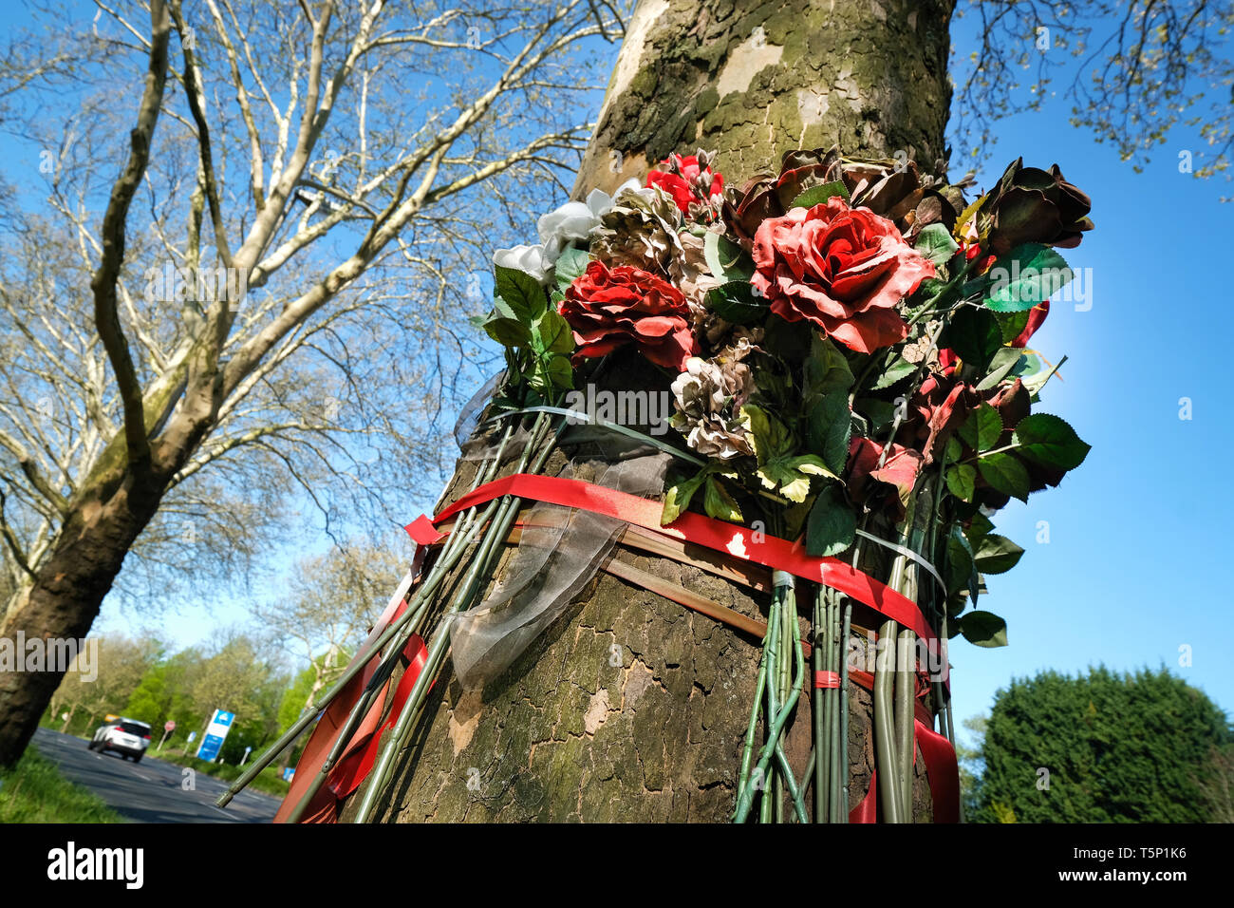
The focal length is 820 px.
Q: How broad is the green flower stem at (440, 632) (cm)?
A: 0.7 centimeters
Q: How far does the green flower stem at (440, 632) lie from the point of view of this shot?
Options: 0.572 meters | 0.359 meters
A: 0.572 meters
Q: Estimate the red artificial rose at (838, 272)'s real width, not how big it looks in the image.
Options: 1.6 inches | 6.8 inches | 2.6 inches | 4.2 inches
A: 4.2 inches
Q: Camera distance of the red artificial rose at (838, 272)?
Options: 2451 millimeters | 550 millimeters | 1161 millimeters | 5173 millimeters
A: 550 millimeters
